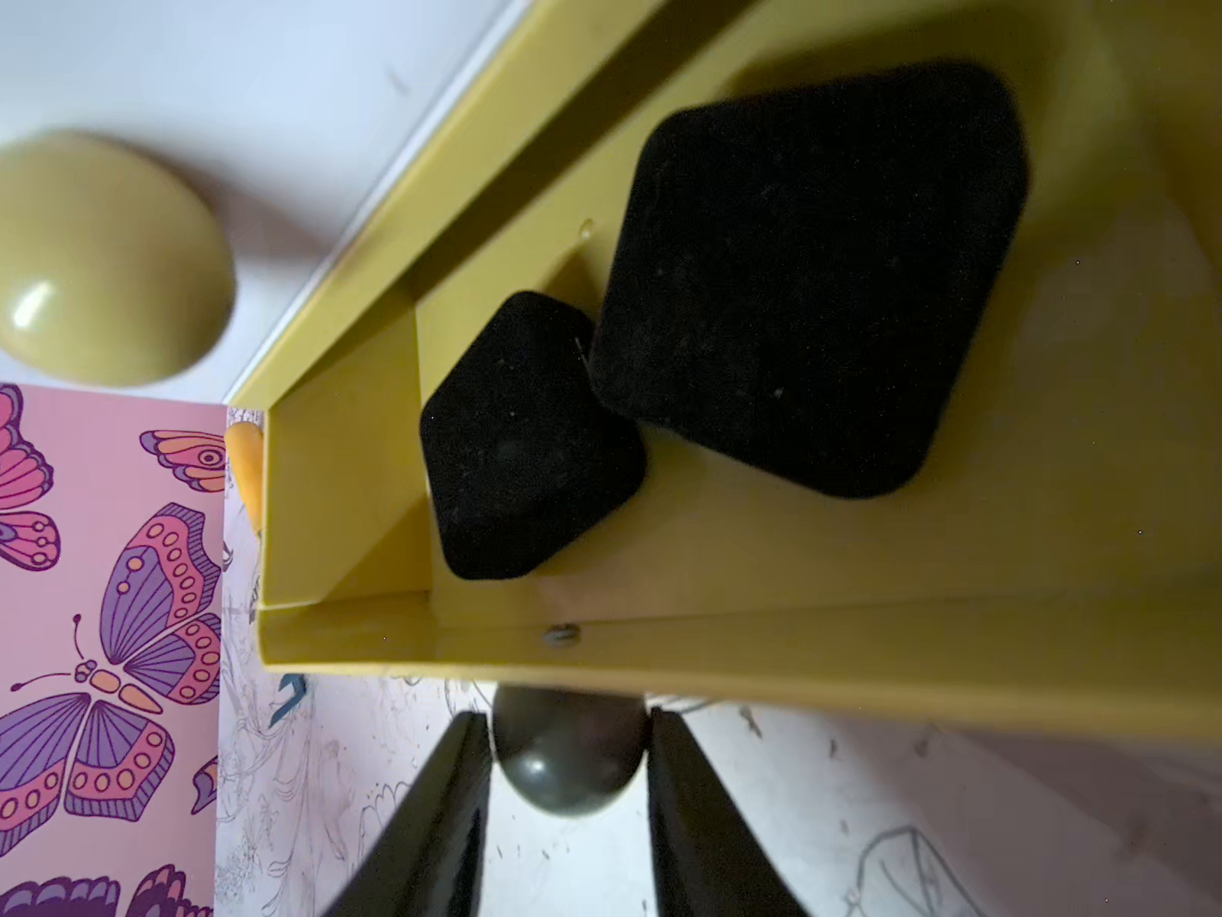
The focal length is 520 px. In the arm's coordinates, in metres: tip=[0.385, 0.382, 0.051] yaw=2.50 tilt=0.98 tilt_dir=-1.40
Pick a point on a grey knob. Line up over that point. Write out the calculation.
Grey knob: pixel (567, 769)
Spot straight below the gripper: (570, 743)
Gap right in the picture ≈ 0.007 m
Gap up in the picture ≈ 0.000 m
Picture right, in the arm's axes = (cos(yaw), sin(yaw)) = (cos(2.50), sin(2.50)) = (-0.801, 0.598)
Picture up, in the arm's axes = (-sin(yaw), cos(yaw)) = (-0.598, -0.801)
Move = gap right × picture right + gap up × picture up = 0.007 × (-0.801, 0.598) + 0.000 × (-0.598, -0.801) = (-0.006, 0.004) m
New position = tip + move = (0.385, 0.382) + (-0.006, 0.004) = (0.379, 0.386) m
Distance to move = √((-0.006)² + 0.004²) = 0.007 m
Lined up to begin with (within 0.02 m)? 0.007 < 0.02, so yes
